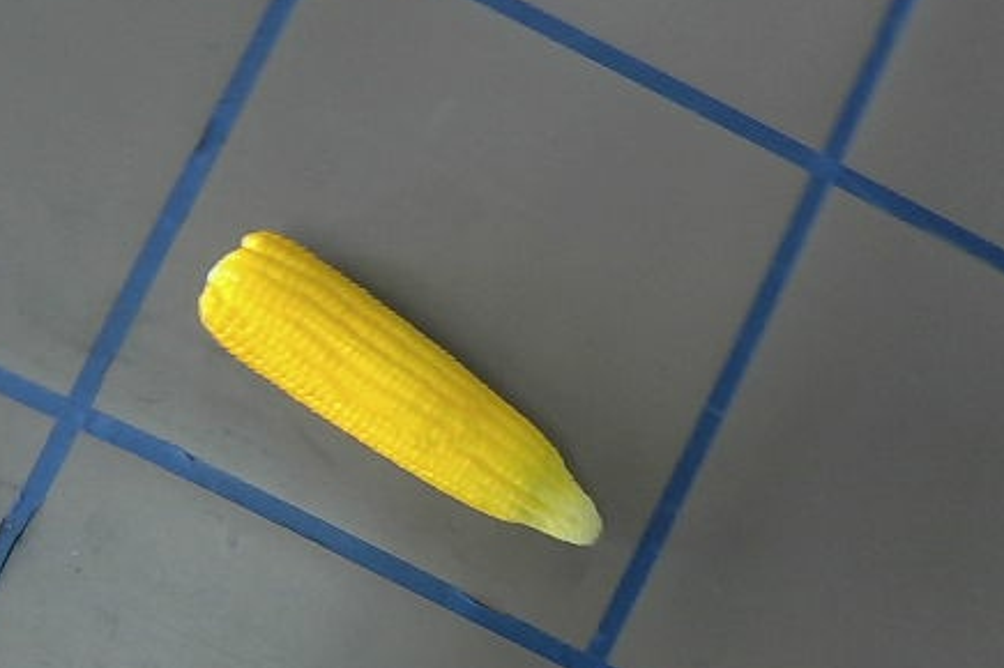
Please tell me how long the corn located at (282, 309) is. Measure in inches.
7.3in
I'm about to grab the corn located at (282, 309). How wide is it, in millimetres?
47mm
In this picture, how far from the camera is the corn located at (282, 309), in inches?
16.0in
